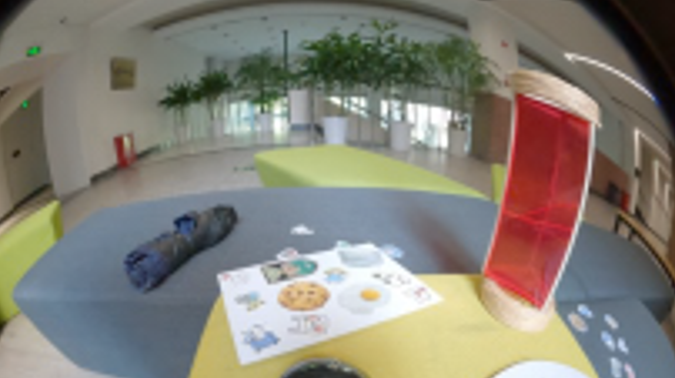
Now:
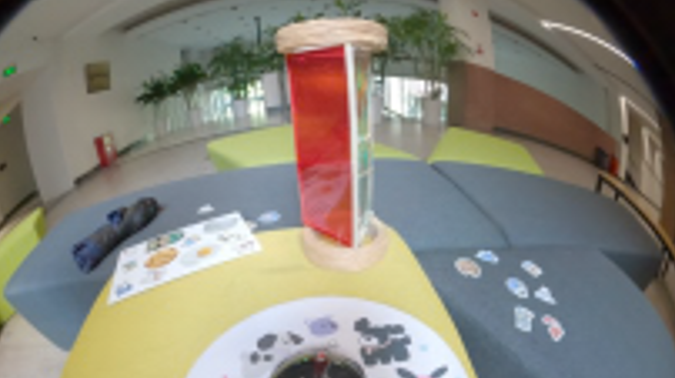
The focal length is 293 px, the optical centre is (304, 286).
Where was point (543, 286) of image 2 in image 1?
[620, 337]
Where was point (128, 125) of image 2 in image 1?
[149, 127]
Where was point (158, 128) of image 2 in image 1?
[179, 135]
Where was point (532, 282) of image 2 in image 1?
[614, 335]
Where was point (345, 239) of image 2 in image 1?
[536, 300]
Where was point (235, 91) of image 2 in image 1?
[259, 105]
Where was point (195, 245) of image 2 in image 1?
[348, 283]
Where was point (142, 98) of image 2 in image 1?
[165, 102]
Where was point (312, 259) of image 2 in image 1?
[502, 317]
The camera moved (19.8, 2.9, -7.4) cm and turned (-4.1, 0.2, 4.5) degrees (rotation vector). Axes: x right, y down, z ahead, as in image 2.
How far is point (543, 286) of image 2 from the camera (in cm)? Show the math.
Match in image 1: (620, 337)
Lens distortion: too large to triangulate
Depth by eye ≈ 32.6 cm
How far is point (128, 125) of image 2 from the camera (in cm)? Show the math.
Match in image 1: (149, 127)
Lens distortion: too large to triangulate
Depth by eye ≈ 451.9 cm
